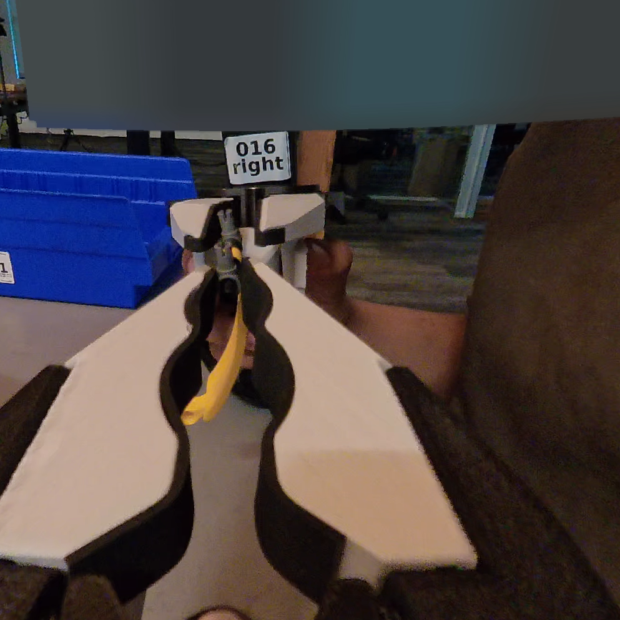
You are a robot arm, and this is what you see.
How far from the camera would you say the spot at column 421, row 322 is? Close to 384 millimetres.
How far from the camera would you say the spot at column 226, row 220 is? Close to 171 millimetres.
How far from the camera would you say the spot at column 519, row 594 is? Close to 64 millimetres.
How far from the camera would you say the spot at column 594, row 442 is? Close to 217 millimetres.
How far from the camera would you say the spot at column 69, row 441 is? Close to 74 millimetres.
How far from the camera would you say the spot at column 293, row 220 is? Close to 202 millimetres.
